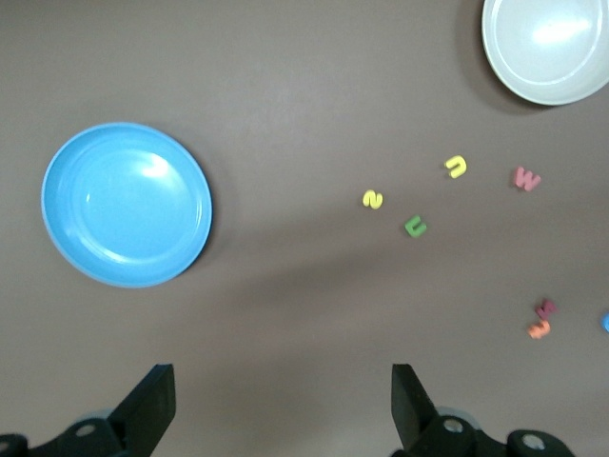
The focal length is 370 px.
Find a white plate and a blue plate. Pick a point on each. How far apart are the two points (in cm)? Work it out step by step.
White plate: pixel (546, 47), depth ≈ 45.9 cm
Blue plate: pixel (126, 197), depth ≈ 45.6 cm
Gap across the image ≈ 55.9 cm
Depth gap = 45.9 - 45.6 = 0.3 cm
Distance = sqrt(gap across the image^2 + depth gap^2) = sqrt(55.9^2 + 0.3^2) = 55.9 cm
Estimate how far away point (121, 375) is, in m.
0.506
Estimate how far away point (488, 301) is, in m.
0.528
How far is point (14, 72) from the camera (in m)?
0.425
